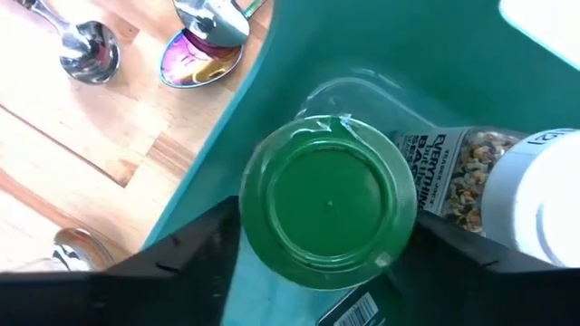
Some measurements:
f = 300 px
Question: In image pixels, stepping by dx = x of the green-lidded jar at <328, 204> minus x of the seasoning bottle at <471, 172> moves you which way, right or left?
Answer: Left.

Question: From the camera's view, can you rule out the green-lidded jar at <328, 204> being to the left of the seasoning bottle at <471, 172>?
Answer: No.

